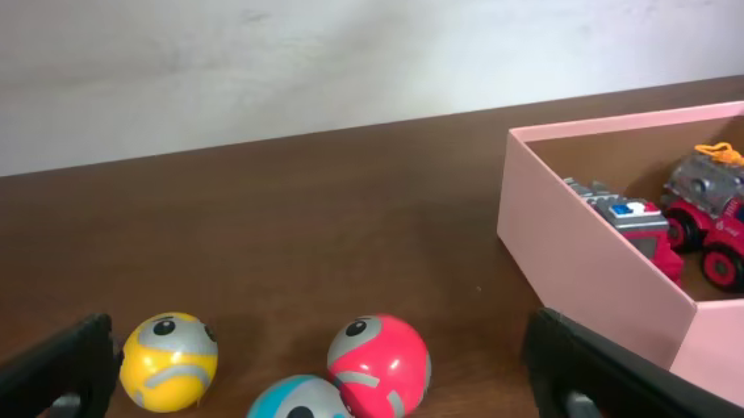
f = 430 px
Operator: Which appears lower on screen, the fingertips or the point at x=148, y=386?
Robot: In the picture, the point at x=148, y=386 appears lower than the fingertips.
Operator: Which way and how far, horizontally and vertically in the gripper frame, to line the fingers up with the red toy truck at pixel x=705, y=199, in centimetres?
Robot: Move 27.9 centimetres right and 7.5 centimetres down.
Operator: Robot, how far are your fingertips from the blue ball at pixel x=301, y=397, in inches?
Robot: About 5.1 inches.
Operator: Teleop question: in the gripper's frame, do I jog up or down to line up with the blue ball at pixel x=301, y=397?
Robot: Move the gripper down.
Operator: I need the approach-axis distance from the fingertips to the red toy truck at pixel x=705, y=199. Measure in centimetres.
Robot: 20.3 centimetres or so.
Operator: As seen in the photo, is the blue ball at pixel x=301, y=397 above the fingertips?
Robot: No.
